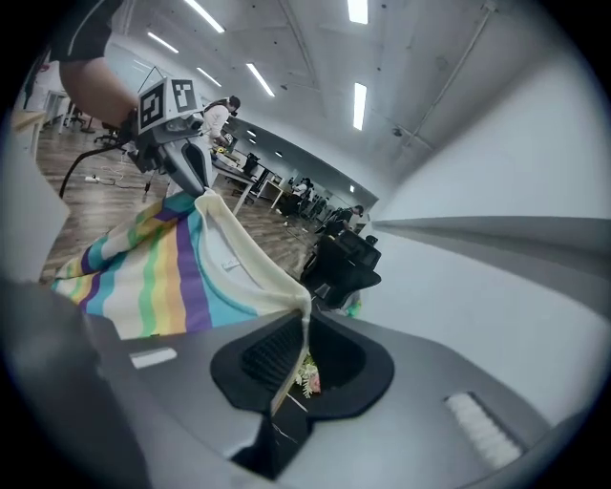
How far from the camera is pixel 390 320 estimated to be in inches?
32.92

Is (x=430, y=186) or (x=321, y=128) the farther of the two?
(x=321, y=128)

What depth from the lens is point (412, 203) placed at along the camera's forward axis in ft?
4.950

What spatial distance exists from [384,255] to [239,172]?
2.456 meters

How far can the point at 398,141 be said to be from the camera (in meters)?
2.379

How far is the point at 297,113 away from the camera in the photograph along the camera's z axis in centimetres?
347.3

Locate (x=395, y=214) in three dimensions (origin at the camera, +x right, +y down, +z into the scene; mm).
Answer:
(1290, -373, 1935)

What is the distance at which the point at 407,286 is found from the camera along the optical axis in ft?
3.082

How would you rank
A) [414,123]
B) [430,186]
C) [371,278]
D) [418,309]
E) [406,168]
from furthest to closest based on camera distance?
[406,168] > [414,123] > [430,186] > [371,278] > [418,309]

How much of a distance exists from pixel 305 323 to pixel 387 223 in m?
2.657

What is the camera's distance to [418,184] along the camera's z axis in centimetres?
171.8

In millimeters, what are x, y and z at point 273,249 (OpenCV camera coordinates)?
(-591, 171, 2374)

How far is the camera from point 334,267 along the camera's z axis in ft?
3.481

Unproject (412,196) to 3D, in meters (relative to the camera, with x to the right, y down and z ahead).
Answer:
(1.413, -0.588, 1.665)

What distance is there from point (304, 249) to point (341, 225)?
1.055 m

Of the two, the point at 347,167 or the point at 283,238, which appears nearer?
the point at 283,238

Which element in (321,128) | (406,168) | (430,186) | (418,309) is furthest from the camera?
(321,128)

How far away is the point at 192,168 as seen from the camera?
181 mm

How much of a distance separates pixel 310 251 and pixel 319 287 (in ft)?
7.424

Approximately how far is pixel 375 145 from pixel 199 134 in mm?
4124

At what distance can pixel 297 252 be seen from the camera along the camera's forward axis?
289.5 centimetres

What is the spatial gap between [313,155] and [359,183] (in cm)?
155.1

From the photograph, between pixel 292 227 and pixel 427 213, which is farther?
pixel 292 227
